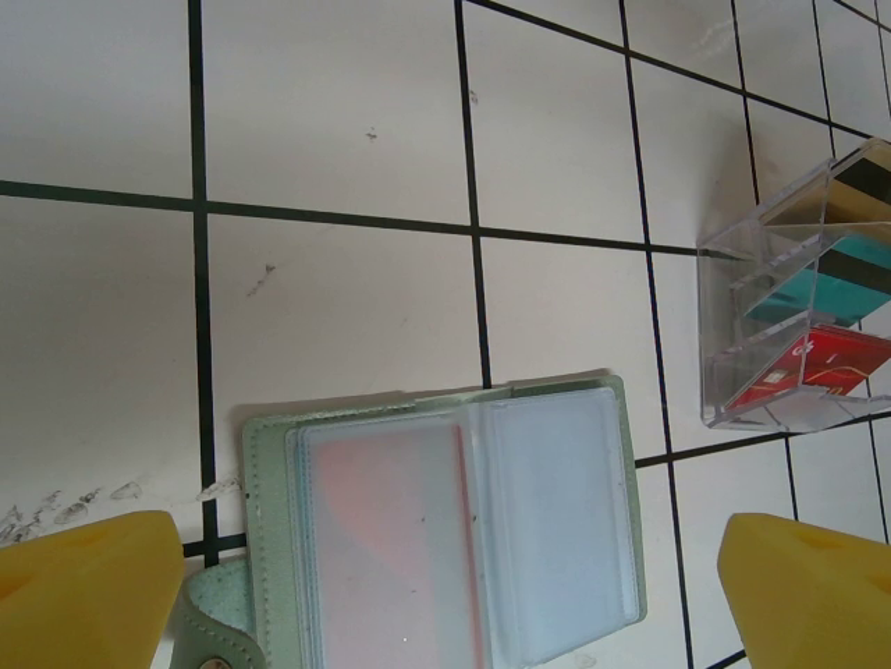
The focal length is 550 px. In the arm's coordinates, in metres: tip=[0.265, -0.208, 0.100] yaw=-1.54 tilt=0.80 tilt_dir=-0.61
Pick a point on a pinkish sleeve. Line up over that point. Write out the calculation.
Pinkish sleeve: at (391, 542)
Going straight down, the gripper lands at: (299, 488)
Gap right in the image ≈ 0.031 m
Gap up in the image ≈ -0.019 m
Image right, in the arm's axes = (cos(yaw), sin(yaw)) = (cos(-1.54), sin(-1.54)) = (0.031, -1.000)
Image up, in the arm's axes = (-sin(yaw), cos(yaw)) = (1.000, 0.031)
Move = gap right · image right + gap up · image up = 0.031 · (0.031, -1.000) + (-0.019) · (1.000, 0.031) = (-0.018, -0.032) m
Goal = tip + move = (0.265, -0.208) + (-0.018, -0.032) = (0.247, -0.240) m
Length of the move = √((-0.018)² + (-0.032)²) = 0.037 m
Lined up before moving (within 0.02 m)? 0.037 ≥ 0.02, so no
